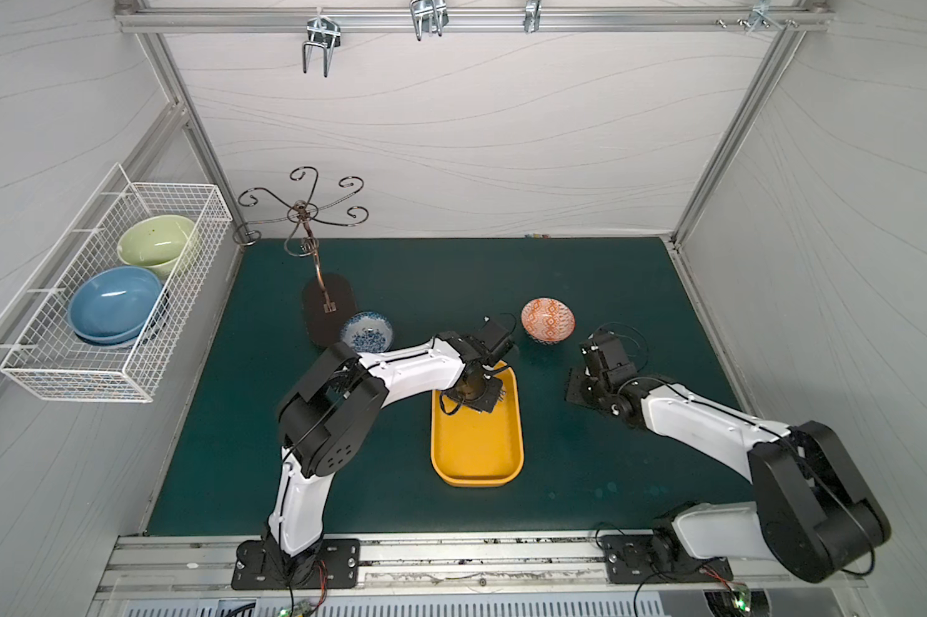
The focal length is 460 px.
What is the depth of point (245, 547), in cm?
74.4
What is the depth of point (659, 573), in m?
0.733
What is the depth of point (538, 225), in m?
1.258
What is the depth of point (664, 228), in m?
1.282
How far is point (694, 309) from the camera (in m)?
1.110
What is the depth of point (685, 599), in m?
0.723
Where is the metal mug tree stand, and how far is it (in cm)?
(304, 214), 83.9 cm
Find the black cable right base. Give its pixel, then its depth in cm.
(644, 574), 74.0 cm
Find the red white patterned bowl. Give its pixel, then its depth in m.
(548, 319), 1.058 m
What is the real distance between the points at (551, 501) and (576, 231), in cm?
70.6
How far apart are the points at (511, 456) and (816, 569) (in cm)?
49.8
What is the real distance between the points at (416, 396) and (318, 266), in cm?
43.4
